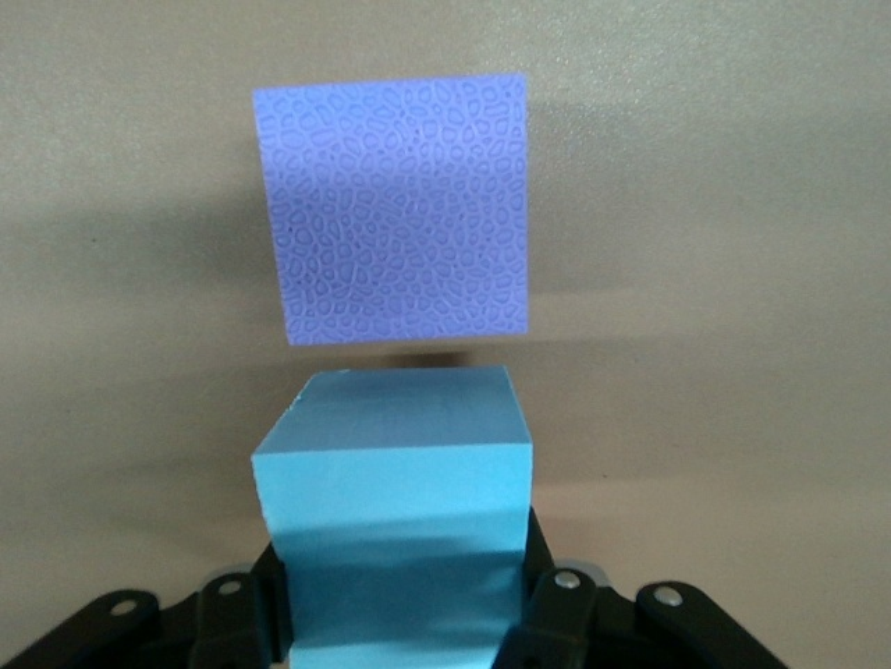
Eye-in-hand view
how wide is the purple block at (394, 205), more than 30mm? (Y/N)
Y
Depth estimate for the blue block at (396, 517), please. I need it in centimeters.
12.3cm
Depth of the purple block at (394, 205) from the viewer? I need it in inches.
4.8in
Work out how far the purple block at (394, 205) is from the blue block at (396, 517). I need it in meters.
0.071m
